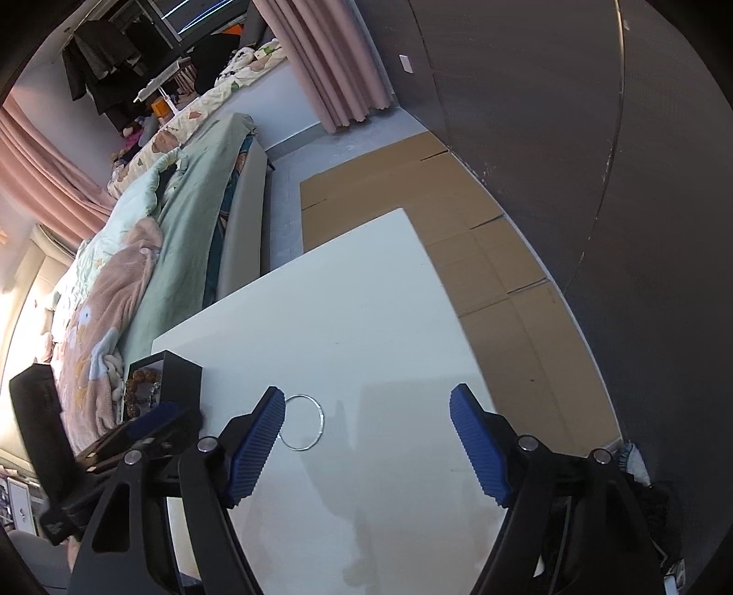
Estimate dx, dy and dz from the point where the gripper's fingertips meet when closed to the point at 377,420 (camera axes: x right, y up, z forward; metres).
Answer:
(0.007, -0.045, 0.074)

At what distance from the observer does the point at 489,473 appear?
0.070 meters

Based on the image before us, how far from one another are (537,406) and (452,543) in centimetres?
48.9

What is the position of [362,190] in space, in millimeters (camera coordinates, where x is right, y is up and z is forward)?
(-16, 484, 1038)

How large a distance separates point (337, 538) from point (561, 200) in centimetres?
66.1

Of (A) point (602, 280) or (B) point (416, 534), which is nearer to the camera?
(B) point (416, 534)

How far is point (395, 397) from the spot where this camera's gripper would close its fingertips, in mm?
85

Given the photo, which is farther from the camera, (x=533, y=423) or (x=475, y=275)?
(x=475, y=275)

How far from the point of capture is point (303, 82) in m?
1.015

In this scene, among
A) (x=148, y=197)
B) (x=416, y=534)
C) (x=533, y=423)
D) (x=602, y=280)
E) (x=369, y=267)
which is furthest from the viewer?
(x=148, y=197)

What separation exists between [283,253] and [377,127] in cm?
89.7

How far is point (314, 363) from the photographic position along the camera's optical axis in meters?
0.247

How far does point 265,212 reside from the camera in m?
1.180

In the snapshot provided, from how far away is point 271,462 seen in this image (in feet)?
0.718

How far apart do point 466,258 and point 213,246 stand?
2.292 feet

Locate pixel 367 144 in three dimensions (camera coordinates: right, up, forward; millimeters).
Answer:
(5, 838, 1217)

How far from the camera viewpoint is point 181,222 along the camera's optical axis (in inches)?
22.90

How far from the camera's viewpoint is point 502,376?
57.1 centimetres

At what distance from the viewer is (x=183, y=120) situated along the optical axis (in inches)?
42.25

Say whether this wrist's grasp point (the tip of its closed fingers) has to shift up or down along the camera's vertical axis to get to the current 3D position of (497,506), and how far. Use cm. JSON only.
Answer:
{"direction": "down", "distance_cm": 9.3}

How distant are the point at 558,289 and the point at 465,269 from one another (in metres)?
0.263

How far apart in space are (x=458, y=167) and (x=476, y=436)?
107.0 cm

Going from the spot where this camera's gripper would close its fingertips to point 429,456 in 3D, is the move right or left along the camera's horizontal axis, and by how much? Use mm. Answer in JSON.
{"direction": "right", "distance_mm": 43}

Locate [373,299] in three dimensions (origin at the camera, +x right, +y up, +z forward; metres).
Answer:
(0.006, 0.013, 0.253)

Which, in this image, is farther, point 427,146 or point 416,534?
point 427,146

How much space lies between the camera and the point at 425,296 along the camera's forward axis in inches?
9.17

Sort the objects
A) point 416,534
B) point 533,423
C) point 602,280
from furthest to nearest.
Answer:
point 533,423
point 602,280
point 416,534
